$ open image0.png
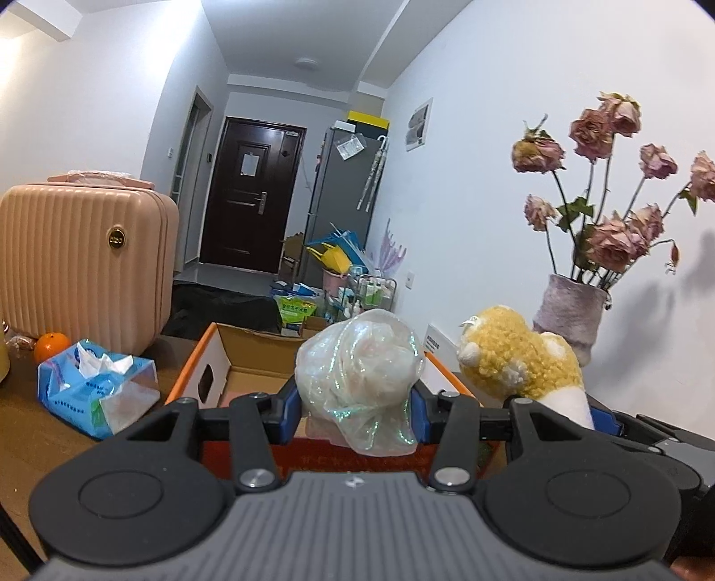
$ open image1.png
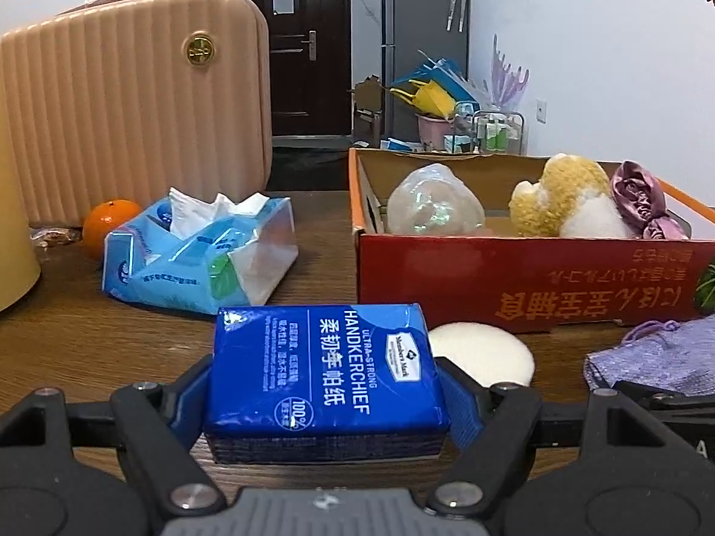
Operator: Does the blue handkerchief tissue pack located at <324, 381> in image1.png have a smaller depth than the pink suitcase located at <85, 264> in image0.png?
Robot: Yes
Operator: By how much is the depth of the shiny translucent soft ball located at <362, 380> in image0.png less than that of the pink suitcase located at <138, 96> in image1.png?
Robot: 26.0 centimetres
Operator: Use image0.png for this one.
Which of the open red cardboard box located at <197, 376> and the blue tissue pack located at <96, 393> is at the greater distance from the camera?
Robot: The open red cardboard box
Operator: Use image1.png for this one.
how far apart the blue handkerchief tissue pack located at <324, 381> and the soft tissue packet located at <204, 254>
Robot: 19.4 centimetres
